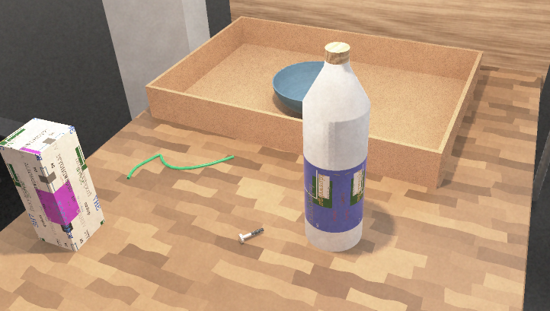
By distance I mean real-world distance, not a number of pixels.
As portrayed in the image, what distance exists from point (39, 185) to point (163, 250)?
8.03 inches

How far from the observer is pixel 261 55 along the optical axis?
1317mm

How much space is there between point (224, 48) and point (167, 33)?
619 mm

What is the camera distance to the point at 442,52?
1.150 meters

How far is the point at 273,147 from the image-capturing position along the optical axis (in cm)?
99.7

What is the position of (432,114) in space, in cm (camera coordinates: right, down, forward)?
(32.0, -8.4, 105.8)

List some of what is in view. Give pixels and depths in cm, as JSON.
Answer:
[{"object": "box", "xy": [53, 182], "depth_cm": 72.7}, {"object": "bottle", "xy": [335, 153], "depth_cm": 66.8}]

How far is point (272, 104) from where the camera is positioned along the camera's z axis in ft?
3.675

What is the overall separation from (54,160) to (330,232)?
0.403 meters

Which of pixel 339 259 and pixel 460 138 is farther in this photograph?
pixel 460 138

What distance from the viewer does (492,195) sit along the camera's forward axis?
2.819ft

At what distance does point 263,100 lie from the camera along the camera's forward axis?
1.135 meters

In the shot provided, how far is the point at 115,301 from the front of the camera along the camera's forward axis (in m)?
0.723

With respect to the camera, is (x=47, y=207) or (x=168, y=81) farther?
(x=168, y=81)

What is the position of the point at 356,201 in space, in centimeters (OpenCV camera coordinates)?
(11.4, 6.4, 72.9)

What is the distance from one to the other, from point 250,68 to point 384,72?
320 millimetres

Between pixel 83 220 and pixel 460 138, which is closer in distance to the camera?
pixel 83 220

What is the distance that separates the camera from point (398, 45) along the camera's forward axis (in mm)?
1187
